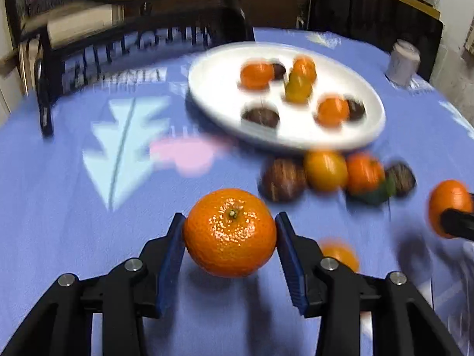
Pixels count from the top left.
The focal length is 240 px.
the round orange mandarin est. width - 4.2 centimeters.
the blue patterned tablecloth-the round orange mandarin closer to camera - The round orange mandarin.
direct distance the round orange mandarin at [230, 232]–the blue patterned tablecloth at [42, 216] - 19.1 centimeters.
